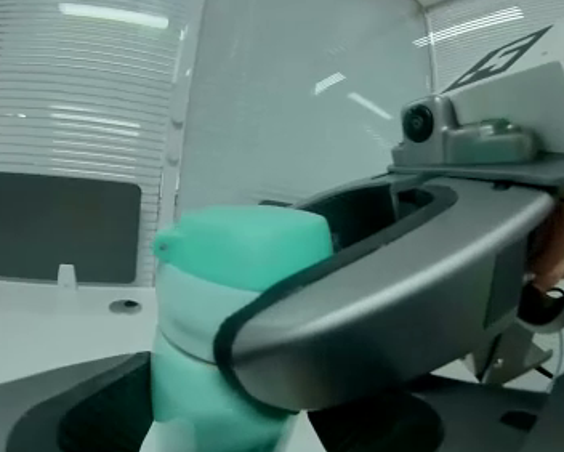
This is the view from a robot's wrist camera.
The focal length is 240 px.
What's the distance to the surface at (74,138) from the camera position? That's 40.5 cm.
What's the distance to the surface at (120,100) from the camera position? That's 45.1 cm.
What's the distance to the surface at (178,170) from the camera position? That's 54.6 cm.
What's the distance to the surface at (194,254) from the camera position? That's 6.0 cm.
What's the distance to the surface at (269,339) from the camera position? That's 5.4 cm.
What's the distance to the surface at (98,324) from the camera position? That's 32.1 cm.
